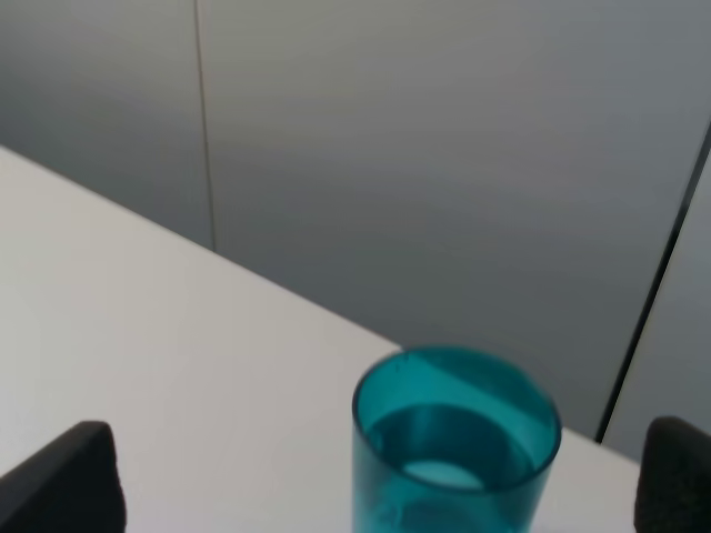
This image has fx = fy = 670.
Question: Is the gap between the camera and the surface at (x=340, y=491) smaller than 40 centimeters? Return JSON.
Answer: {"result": true}

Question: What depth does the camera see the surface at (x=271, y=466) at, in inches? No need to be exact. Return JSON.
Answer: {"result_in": 13}

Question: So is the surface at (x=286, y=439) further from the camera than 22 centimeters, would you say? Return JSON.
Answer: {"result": true}

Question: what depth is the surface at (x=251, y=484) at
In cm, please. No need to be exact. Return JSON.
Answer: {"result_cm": 33}

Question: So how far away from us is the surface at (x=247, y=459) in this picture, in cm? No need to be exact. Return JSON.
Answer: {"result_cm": 34}

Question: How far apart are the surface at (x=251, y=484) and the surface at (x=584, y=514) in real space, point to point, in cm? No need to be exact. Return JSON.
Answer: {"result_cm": 16}

